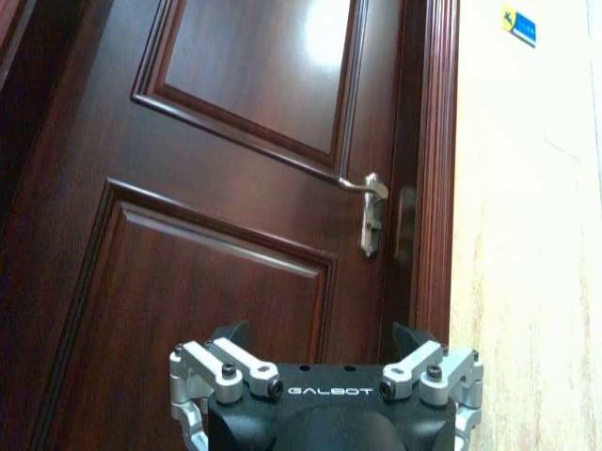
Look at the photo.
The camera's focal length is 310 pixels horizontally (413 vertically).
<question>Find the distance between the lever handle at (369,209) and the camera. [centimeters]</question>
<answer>69.5</answer>
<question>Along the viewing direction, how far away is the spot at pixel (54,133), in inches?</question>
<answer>20.7</answer>
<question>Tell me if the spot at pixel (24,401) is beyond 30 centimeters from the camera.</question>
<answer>yes</answer>
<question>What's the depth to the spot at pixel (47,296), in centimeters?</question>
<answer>48.7</answer>
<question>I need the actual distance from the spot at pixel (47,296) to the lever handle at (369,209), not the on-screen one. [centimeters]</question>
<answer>61.0</answer>
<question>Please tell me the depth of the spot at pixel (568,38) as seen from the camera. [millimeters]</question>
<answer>905</answer>
